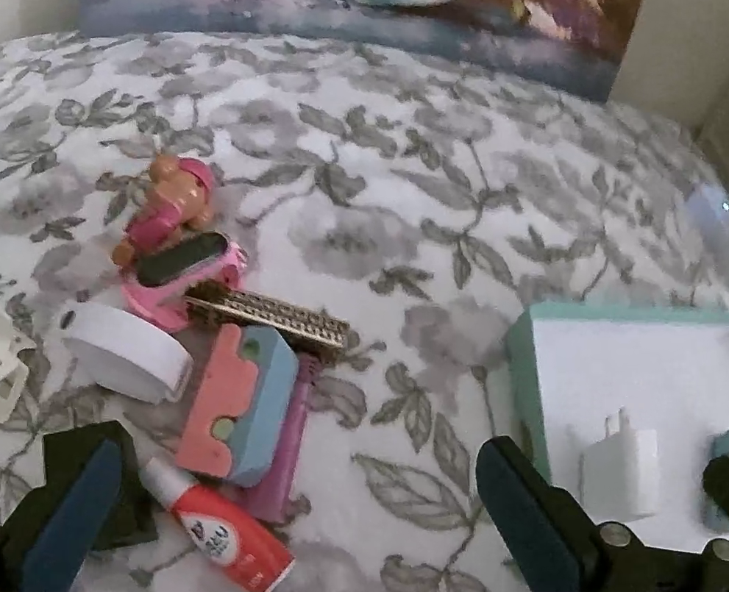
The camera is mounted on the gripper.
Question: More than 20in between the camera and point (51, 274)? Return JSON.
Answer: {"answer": false}

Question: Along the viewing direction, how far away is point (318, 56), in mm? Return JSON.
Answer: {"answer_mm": 383}

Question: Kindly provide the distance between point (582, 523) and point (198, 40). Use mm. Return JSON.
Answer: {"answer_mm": 473}

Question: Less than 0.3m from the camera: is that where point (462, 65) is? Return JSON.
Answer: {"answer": false}

